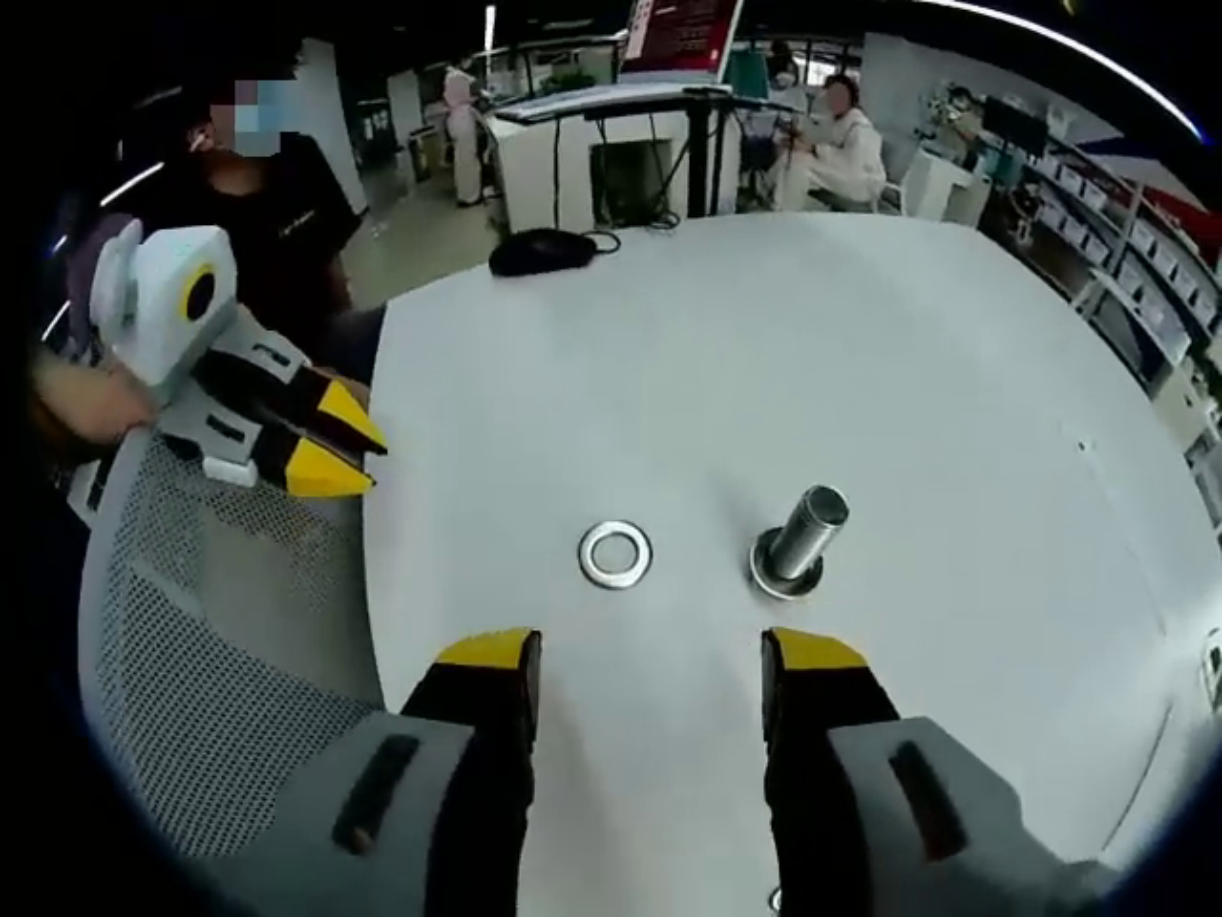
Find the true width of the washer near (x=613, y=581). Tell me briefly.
Just about 3.5 cm.
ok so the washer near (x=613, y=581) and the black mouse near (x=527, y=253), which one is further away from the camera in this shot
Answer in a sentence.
The black mouse is the more distant one.
